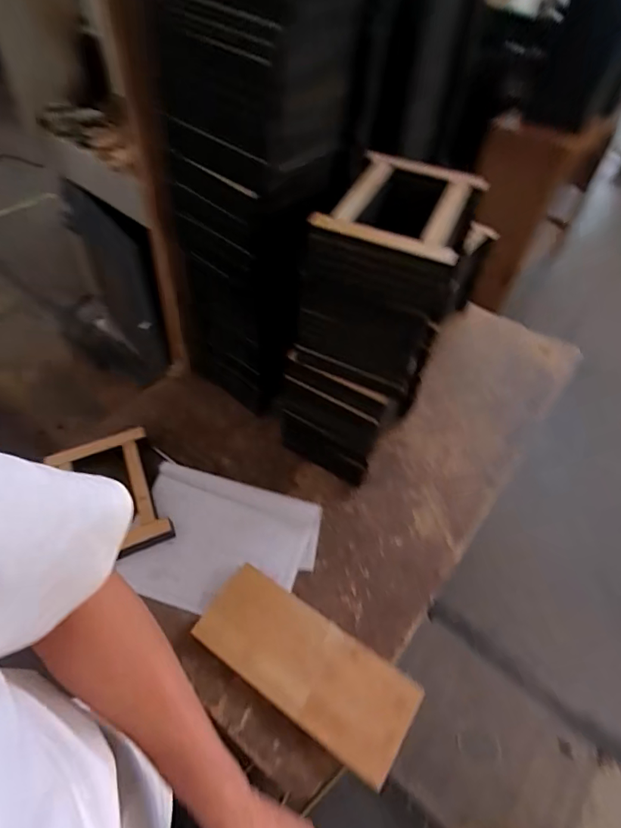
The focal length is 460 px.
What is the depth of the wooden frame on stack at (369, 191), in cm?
62.5
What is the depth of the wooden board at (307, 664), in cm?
65.4
